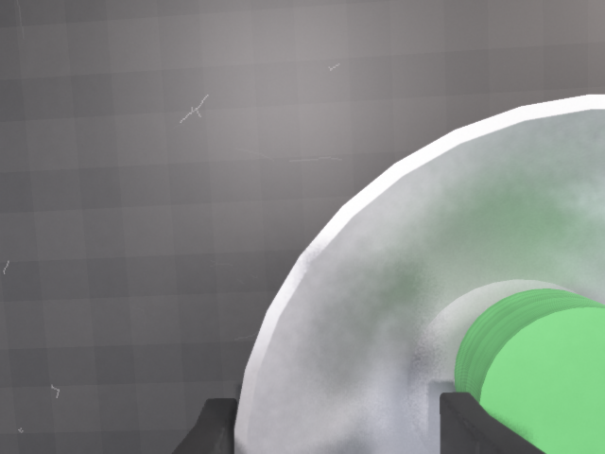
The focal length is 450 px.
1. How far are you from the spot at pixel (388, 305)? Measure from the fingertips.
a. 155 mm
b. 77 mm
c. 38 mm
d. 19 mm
c
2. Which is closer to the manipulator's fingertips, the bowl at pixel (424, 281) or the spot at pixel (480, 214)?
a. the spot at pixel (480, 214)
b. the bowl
b
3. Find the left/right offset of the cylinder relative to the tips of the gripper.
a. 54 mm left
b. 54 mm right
b
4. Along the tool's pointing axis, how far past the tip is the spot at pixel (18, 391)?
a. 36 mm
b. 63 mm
a
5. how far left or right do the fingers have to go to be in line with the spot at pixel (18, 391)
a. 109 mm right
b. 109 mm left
b
